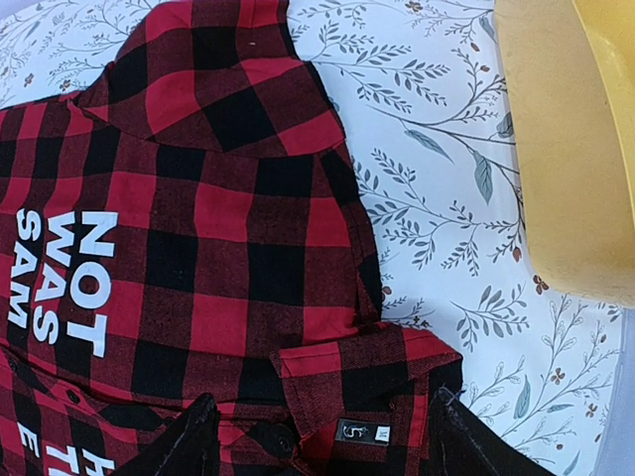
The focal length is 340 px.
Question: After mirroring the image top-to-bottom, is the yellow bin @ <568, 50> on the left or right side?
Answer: Right

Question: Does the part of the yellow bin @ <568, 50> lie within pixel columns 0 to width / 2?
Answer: No

